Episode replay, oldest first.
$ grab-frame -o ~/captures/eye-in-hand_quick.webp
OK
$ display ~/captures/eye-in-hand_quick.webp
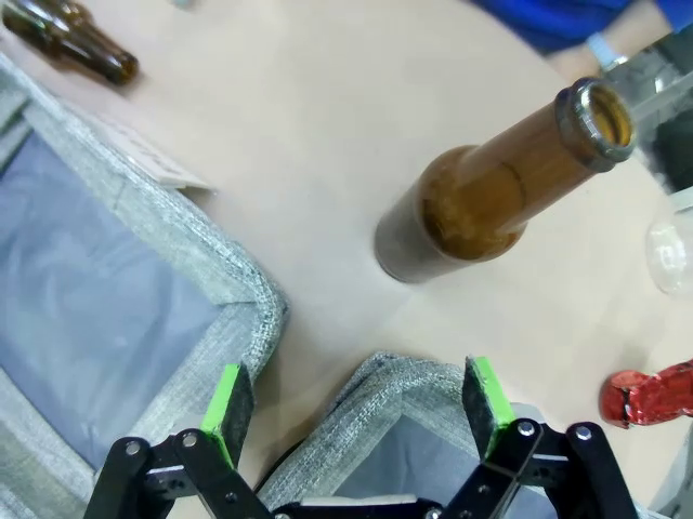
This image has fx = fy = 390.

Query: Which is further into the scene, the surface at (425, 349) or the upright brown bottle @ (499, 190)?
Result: the surface at (425, 349)
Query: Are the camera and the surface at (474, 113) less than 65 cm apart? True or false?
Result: true
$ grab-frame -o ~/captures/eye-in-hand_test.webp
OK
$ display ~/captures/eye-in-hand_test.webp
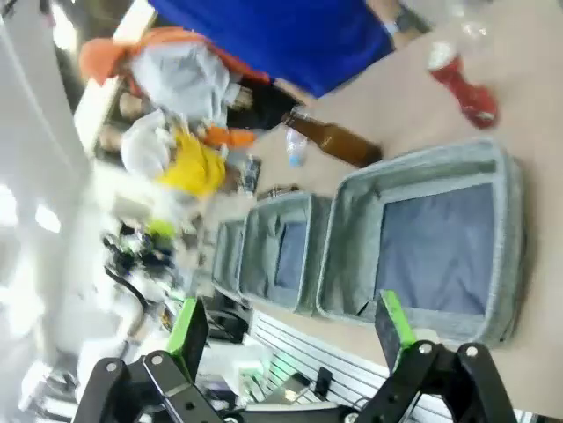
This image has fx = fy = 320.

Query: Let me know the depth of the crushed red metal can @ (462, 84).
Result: approx. 32.1 cm
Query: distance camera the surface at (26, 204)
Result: approx. 287.7 cm
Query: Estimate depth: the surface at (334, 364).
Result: approx. 72.8 cm
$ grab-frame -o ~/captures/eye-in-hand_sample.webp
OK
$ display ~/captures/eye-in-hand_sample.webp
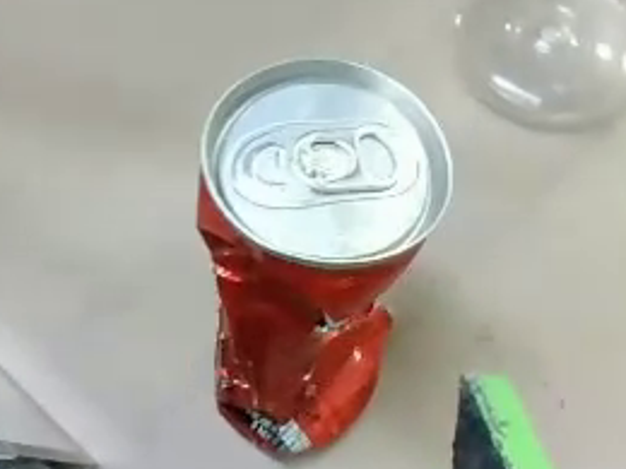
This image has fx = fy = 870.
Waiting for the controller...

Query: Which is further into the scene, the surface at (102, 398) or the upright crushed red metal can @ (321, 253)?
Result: the surface at (102, 398)
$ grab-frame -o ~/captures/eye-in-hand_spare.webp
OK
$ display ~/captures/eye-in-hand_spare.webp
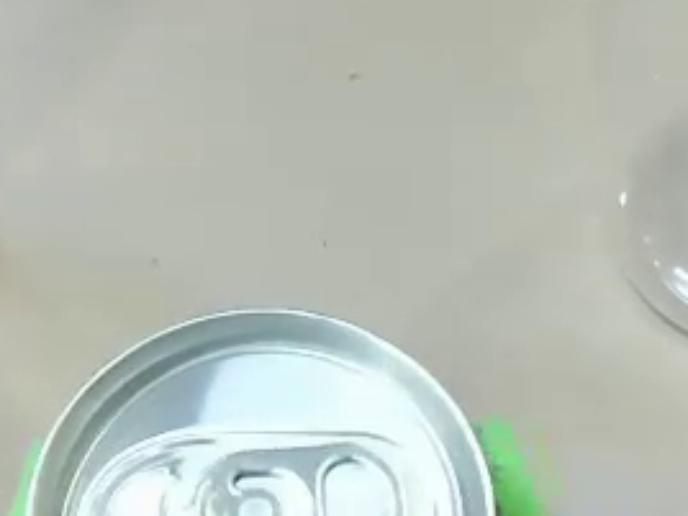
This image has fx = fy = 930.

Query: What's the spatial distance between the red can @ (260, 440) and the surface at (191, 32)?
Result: approx. 24.9 cm
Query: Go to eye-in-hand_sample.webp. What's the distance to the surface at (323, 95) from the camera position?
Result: approx. 18.7 cm
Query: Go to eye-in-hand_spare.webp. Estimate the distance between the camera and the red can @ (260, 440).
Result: approx. 10.2 cm
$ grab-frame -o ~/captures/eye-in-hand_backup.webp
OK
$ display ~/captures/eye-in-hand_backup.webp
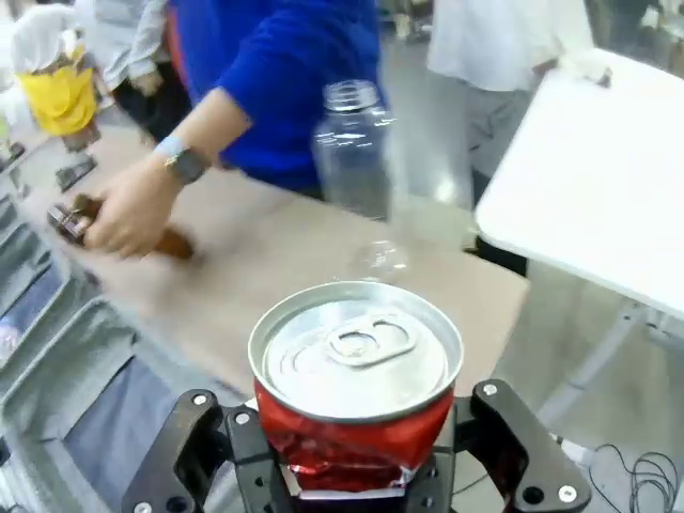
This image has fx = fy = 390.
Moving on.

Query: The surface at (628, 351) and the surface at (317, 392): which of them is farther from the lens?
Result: the surface at (628, 351)
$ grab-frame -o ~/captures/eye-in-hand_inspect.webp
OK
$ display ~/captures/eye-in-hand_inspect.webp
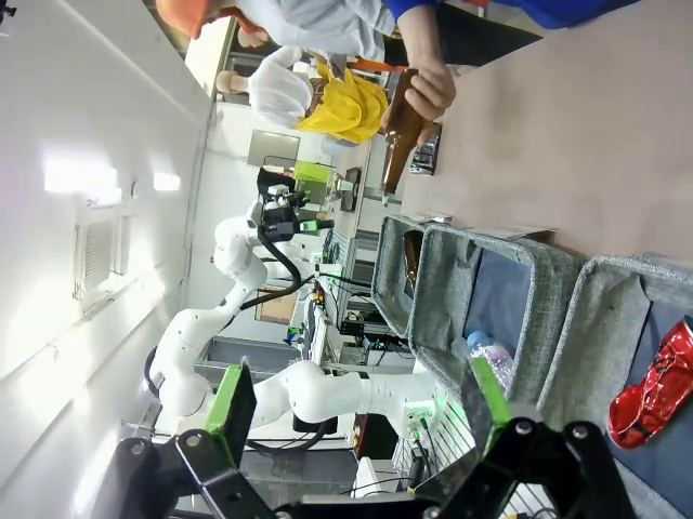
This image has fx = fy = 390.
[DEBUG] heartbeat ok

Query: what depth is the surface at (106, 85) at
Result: approx. 236.3 cm
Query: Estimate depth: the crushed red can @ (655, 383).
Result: approx. 24.0 cm
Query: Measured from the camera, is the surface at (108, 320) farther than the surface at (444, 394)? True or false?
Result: true
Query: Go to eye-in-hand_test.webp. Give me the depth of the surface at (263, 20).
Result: approx. 61.3 cm
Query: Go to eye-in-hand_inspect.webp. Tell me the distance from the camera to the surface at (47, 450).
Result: approx. 201.2 cm
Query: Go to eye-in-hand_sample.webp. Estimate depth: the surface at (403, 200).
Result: approx. 17.5 cm
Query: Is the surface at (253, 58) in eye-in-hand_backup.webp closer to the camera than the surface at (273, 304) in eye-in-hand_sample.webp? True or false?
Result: false
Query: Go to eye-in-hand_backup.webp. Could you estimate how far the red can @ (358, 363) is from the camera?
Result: approx. 8.5 cm
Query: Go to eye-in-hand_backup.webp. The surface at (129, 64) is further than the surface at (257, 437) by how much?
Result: approx. 93.6 cm
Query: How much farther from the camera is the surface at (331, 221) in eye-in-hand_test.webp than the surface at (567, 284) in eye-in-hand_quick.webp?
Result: 20.8 cm
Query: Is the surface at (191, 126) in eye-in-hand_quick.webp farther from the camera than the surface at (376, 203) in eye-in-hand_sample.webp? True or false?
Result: true
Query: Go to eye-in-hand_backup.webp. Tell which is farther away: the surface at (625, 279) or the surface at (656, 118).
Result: the surface at (656, 118)
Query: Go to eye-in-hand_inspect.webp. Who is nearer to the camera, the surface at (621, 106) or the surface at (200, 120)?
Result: the surface at (621, 106)
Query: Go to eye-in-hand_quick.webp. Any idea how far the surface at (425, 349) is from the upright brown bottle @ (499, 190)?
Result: approx. 15.9 cm
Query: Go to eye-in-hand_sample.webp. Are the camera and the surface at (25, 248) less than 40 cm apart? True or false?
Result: true
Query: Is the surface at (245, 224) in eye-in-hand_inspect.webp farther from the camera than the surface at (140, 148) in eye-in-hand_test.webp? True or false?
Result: false
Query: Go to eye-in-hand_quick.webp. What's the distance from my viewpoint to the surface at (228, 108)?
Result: approx. 26.9 cm
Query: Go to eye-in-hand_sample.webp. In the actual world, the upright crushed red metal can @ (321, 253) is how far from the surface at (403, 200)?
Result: approx. 2.2 cm
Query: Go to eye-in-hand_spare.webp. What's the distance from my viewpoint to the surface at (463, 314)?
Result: approx. 24.3 cm
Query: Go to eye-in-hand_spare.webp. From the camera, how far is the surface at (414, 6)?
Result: approx. 30.6 cm
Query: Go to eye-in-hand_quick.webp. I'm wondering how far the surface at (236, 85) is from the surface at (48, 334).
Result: approx. 23.6 cm
